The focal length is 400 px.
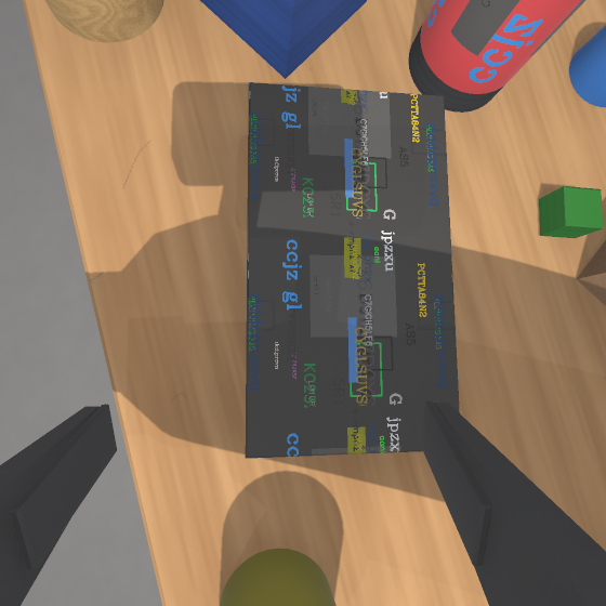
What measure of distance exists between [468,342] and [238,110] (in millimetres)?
156

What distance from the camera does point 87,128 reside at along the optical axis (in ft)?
0.594

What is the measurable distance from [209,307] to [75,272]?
3.382ft

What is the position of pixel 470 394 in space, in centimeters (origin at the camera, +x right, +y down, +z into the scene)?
(7.9, 4.3, 18.9)

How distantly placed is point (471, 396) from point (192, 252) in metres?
0.146

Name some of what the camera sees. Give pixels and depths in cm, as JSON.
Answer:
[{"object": "box", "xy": [346, 271], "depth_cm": 15.7}, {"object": "cube", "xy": [570, 212], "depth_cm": 18.4}]

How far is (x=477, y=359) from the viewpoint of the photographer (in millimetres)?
191

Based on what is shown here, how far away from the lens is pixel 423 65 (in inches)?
7.54

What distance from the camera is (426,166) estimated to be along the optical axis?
16.6cm

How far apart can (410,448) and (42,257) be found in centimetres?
115.4

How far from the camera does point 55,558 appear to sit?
965 millimetres

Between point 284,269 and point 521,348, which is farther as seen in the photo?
point 521,348

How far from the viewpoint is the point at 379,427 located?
15.2 cm

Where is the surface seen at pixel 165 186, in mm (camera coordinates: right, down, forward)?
(-63, -53, 182)

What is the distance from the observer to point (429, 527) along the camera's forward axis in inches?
7.06

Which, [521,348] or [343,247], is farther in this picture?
[521,348]

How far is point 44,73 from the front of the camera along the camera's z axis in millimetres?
182
